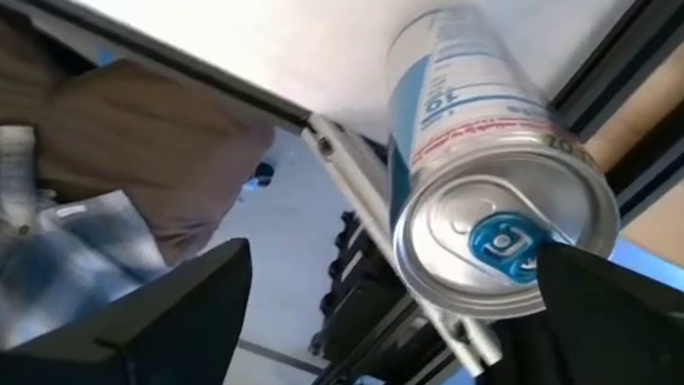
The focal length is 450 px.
gripper to the can: go left or go right?
Right.
vertical gripper-frame offset to the can?
0.016 meters up.
Quick sanity check: is the metal bracket closer than 0.25 meters to the end effector tips?
Yes.
How far forward until the jaws are level with the can?
0.008 meters more.
